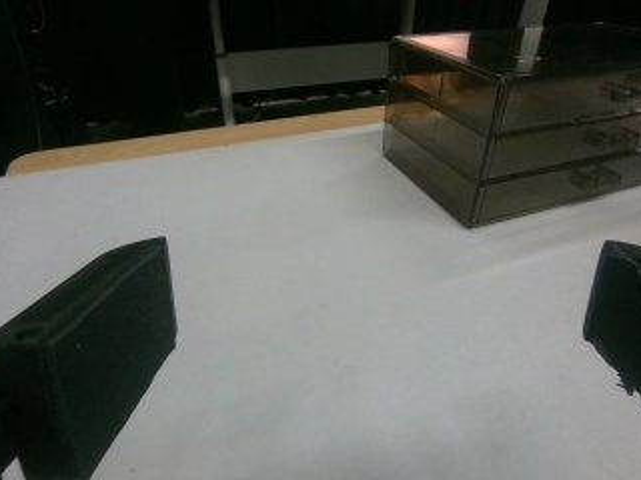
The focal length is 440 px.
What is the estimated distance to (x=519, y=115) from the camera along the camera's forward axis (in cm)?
26.5

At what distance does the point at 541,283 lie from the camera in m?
0.26

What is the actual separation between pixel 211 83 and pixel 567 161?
5.642 ft

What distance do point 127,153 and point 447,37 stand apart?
1.047 feet

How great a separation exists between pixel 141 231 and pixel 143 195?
0.169 ft

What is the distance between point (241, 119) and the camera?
2.03 metres

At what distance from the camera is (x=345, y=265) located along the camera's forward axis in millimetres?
277

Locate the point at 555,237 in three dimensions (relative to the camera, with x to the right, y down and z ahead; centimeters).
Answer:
(16.5, -0.2, 29.8)

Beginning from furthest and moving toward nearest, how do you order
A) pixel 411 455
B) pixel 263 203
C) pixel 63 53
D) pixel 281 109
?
1. pixel 281 109
2. pixel 63 53
3. pixel 263 203
4. pixel 411 455

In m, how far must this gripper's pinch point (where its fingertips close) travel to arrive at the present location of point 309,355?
0.12

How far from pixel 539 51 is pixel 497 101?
9.4 cm

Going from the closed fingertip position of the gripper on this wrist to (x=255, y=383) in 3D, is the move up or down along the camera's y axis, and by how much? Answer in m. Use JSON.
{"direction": "down", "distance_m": 0.060}

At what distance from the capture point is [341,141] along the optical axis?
428mm

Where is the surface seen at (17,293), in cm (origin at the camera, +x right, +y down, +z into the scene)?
(-17.7, 3.1, 26.0)

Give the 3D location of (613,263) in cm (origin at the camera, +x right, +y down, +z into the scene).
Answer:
(5.5, 0.4, 7.9)

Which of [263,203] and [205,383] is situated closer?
[205,383]

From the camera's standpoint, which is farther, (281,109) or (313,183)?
(281,109)

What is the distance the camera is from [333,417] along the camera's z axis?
192 mm

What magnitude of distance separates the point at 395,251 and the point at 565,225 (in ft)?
0.43

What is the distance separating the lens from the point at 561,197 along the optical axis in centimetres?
32.2

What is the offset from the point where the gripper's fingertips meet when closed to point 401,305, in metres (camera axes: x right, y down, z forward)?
(0.032, 0.030, 0.133)

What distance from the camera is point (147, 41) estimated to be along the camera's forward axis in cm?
152.5

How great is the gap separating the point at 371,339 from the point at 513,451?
8.2 centimetres

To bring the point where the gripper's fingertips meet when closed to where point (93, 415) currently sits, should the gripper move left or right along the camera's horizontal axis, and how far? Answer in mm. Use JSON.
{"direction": "left", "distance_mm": 48}

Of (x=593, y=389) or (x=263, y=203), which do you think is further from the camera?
(x=263, y=203)

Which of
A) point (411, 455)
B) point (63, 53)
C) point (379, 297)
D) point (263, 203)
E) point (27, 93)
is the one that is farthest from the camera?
point (63, 53)

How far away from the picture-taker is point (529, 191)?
1.002 ft
